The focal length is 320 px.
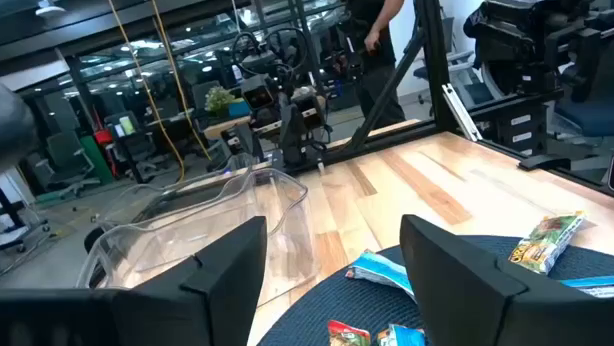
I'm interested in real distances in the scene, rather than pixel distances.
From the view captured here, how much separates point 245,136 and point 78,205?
16.048 feet

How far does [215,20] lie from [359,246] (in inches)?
165.15

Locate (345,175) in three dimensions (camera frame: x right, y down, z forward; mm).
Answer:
(80, 5, 678)

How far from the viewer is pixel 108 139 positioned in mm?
4191

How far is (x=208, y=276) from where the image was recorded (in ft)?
0.213

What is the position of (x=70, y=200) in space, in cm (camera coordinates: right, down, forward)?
(-353.9, 41.2, 478.9)

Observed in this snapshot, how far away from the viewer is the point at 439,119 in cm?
75.5

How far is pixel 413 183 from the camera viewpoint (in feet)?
1.828

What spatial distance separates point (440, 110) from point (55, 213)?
516.8 centimetres

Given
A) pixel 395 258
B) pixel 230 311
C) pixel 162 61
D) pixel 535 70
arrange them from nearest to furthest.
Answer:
pixel 230 311
pixel 395 258
pixel 535 70
pixel 162 61

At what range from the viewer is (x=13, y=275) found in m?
2.818

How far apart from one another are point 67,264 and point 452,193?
3290 mm

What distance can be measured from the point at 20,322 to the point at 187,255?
54.0 cm

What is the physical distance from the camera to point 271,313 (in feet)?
1.169

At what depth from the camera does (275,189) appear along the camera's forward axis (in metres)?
0.712

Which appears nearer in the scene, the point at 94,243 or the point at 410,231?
the point at 410,231

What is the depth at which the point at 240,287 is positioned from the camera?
7.8cm

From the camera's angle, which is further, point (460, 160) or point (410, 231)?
point (460, 160)

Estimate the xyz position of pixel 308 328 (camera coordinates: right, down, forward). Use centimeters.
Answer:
(0.2, 15.4, 31.8)

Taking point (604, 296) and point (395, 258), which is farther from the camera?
point (395, 258)

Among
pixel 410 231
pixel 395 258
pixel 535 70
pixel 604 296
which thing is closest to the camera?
pixel 410 231

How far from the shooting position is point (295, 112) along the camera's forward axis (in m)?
0.574

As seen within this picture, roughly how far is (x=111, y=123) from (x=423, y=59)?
14.493ft
